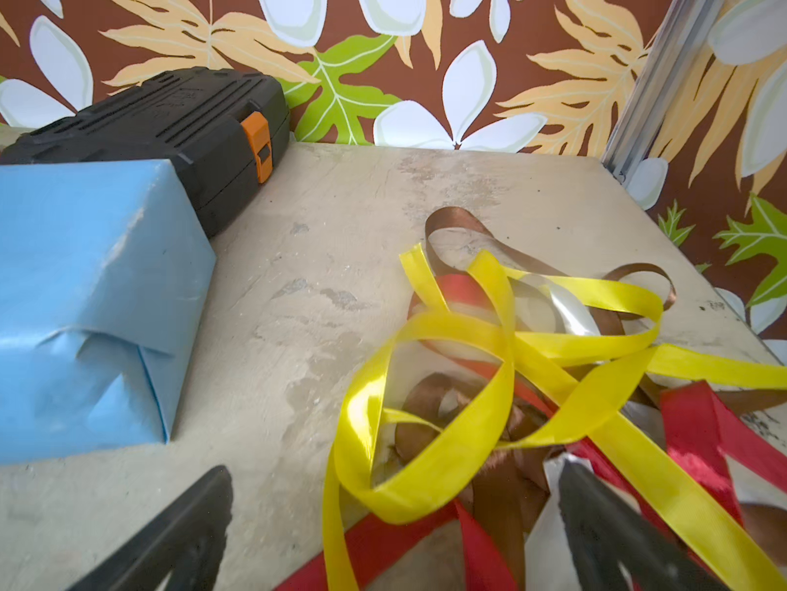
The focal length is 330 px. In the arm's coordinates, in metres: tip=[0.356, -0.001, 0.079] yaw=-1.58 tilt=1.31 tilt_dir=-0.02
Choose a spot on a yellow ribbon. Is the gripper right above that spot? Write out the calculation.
Yellow ribbon: pixel (437, 475)
Going straight down, the gripper lands at: (389, 547)
Gap right in the image: about 0.018 m
Gap up in the image: about 0.015 m
Image right, in the arm's axes = (cos(yaw), sin(yaw)) = (cos(-1.58), sin(-1.58)) = (-0.009, -1.000)
Image up, in the arm's axes = (-sin(yaw), cos(yaw)) = (1.000, -0.009)
Move = gap right * image right + gap up * image up = 0.018 * (-0.009, -1.000) + 0.015 * (1.000, -0.009) = (0.015, -0.018) m
New position = tip + move = (0.356, -0.001) + (0.015, -0.018) = (0.371, -0.019) m
Distance to move = sqrt(0.015^2 + (-0.018)^2) = 0.023 m
Lined up (within 0.02 m)? 0.023 >= 0.02, so no
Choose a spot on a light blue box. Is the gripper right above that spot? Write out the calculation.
Light blue box: pixel (70, 259)
Going straight down, the gripper lands at: (389, 547)
Gap right in the image: about -0.135 m
Gap up in the image: about 0.072 m
Image right, in the arm's axes = (cos(yaw), sin(yaw)) = (cos(-1.58), sin(-1.58)) = (-0.009, -1.000)
Image up, in the arm's axes = (-sin(yaw), cos(yaw)) = (1.000, -0.009)
Move = gap right * image right + gap up * image up = -0.135 * (-0.009, -1.000) + 0.072 * (1.000, -0.009) = (0.073, 0.134) m
New position = tip + move = (0.356, -0.001) + (0.073, 0.134) = (0.429, 0.133) m
Distance to move = sqrt(0.073^2 + 0.134^2) = 0.153 m
Lined up (within 0.02 m)? 0.153 >= 0.02, so no
